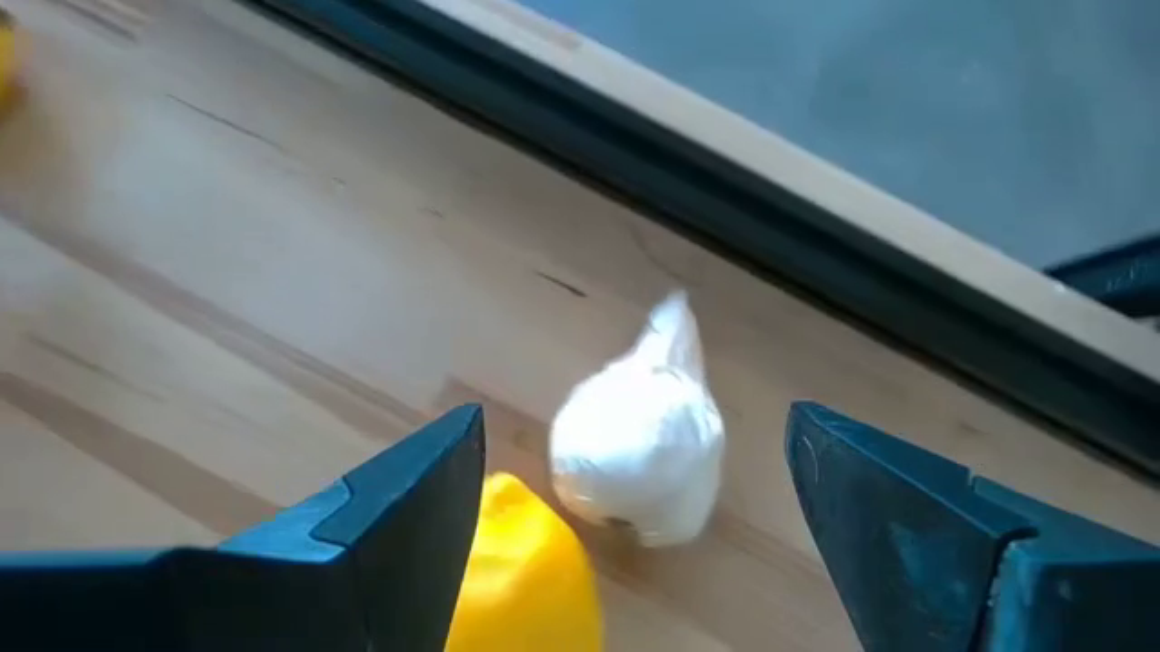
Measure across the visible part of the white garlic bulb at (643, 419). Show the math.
Actual span ≈ 4.0 cm
Edge pixels: (555, 419), (720, 419)
Span in pixels = 720 − 555 = 165 px
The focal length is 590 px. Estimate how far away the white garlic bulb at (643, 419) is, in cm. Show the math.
Distance from the camera = focal length × actual span / span in pixels = 590 × 4.0 / 165 = 14.3 cm
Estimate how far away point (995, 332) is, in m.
0.16
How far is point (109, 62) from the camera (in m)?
0.19
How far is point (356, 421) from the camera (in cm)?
16.9
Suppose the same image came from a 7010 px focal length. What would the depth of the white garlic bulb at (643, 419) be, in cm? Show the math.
Distance from the camera = focal length × actual span / span in pixels = 7010 × 4.0 / 165 = 169.9 cm
